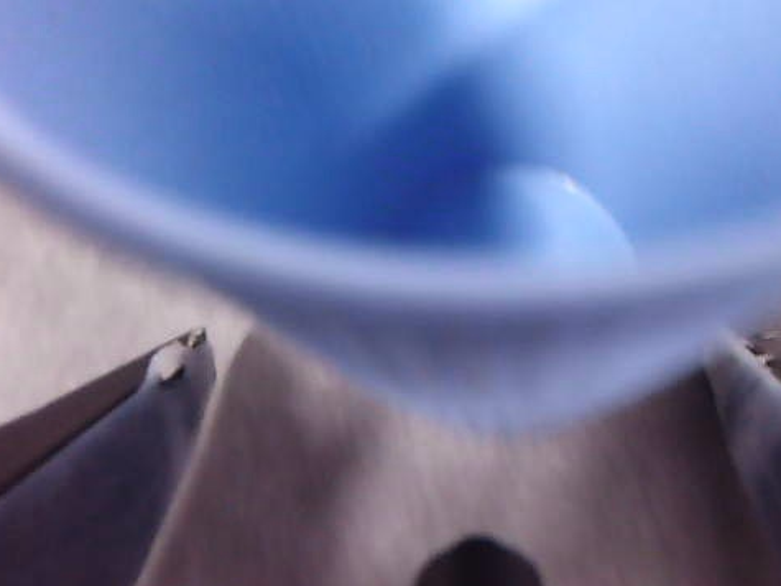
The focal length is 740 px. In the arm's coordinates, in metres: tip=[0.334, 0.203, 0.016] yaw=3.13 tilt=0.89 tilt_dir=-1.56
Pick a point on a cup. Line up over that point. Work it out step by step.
Cup: at (454, 60)
Going straight down, the gripper lands at: (466, 350)
Offset right in the image ≈ -0.002 m
Offset up in the image ≈ 0.039 m
Image right, in the arm's axes = (cos(yaw), sin(yaw)) = (cos(3.13), sin(3.13)) = (-1.000, 0.012)
Image up, in the arm's axes = (-sin(yaw), cos(yaw)) = (-0.012, -1.000)
Move = offset right × image right + offset up × image up = -0.002 × (-1.000, 0.012) + 0.039 × (-0.012, -1.000) = (0.002, -0.039) m
New position = tip + move = (0.334, 0.203) + (0.002, -0.039) = (0.336, 0.164) m
Distance to move = √(0.002² + (-0.039)²) = 0.039 m
Lined up before moving (within 0.02 m)? 0.039 ≥ 0.02, so no
